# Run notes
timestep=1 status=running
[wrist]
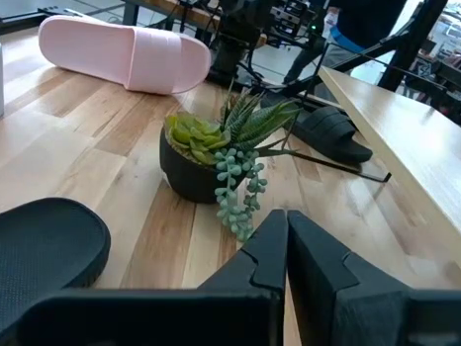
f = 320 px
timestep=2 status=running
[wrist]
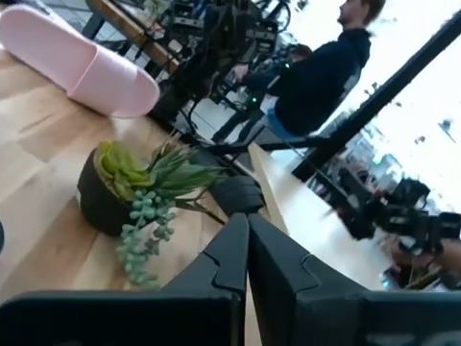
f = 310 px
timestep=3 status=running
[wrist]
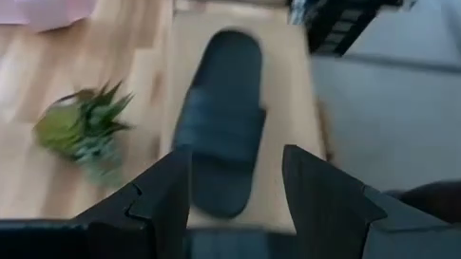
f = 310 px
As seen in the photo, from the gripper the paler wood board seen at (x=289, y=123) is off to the right.
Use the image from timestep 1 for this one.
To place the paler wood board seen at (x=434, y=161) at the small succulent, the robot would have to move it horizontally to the left in the image.
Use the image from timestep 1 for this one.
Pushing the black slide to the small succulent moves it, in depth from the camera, farther
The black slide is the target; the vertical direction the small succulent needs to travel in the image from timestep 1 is down.
